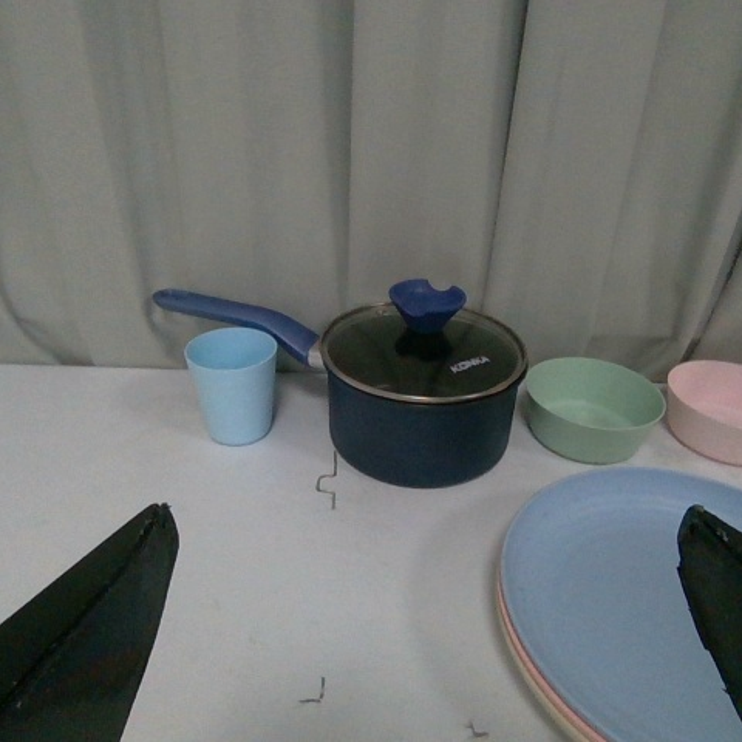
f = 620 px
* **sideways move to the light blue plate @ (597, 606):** Right by 14.3 cm
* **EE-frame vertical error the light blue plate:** Down by 24.9 cm
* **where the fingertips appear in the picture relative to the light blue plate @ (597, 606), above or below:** Above
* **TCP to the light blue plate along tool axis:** 18.7 cm
